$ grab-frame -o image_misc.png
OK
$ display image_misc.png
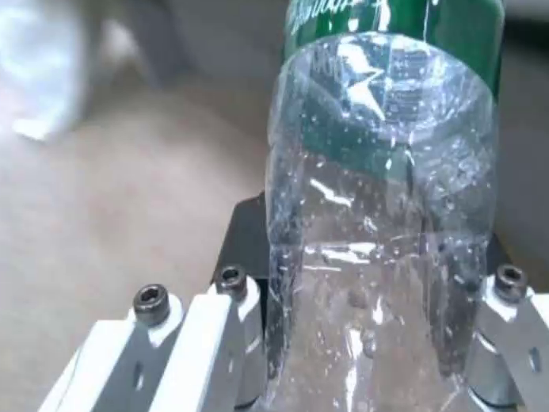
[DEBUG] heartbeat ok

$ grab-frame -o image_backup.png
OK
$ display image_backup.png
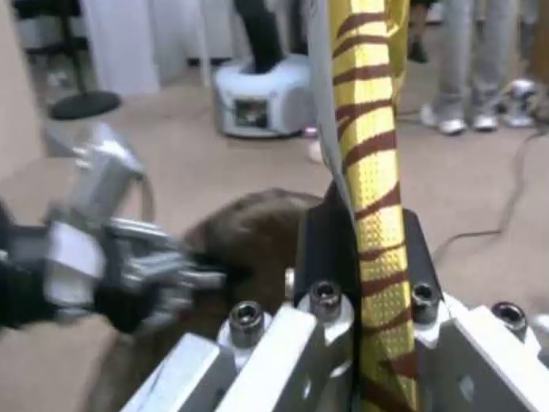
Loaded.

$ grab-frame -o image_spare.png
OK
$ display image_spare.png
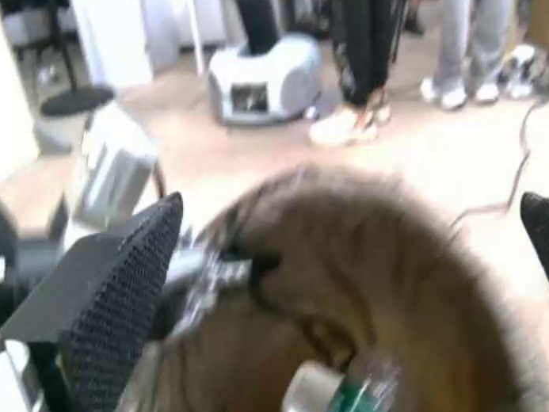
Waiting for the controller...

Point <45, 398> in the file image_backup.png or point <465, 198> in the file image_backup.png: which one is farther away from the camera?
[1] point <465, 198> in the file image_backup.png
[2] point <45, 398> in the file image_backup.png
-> [1] point <465, 198> in the file image_backup.png
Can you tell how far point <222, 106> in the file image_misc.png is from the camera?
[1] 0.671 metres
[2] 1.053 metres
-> [1] 0.671 metres
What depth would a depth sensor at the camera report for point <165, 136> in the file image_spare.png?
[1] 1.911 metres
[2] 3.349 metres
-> [1] 1.911 metres
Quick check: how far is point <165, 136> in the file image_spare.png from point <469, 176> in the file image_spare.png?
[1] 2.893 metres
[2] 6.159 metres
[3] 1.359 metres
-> [3] 1.359 metres
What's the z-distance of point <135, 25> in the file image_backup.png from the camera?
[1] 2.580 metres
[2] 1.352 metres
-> [1] 2.580 metres
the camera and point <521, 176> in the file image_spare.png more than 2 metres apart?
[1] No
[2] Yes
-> [1] No
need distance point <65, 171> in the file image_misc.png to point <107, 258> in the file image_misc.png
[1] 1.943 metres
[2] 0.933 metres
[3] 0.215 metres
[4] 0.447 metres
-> [3] 0.215 metres
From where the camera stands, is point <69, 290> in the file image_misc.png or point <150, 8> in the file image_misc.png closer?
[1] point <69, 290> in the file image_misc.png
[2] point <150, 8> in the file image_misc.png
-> [1] point <69, 290> in the file image_misc.png
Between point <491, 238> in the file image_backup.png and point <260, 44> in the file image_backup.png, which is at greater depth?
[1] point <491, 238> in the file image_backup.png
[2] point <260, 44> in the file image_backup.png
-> [2] point <260, 44> in the file image_backup.png
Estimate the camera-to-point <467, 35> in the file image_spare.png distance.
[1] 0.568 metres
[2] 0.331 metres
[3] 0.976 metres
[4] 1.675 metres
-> [4] 1.675 metres
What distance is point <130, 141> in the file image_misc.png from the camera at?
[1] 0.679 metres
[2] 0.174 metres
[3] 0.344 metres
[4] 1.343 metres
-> [1] 0.679 metres
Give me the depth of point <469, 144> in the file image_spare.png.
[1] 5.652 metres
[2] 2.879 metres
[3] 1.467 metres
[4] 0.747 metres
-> [3] 1.467 metres
